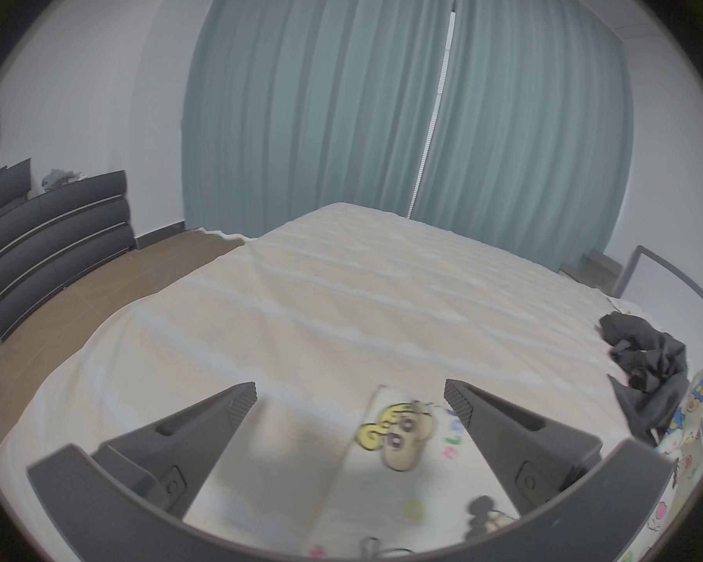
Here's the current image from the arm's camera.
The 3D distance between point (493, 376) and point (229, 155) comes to 1641 mm.
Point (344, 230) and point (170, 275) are 1045 mm apart.
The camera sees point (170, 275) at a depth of 864 mm.
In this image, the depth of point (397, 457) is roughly 91 mm.
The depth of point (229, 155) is 1100 mm.
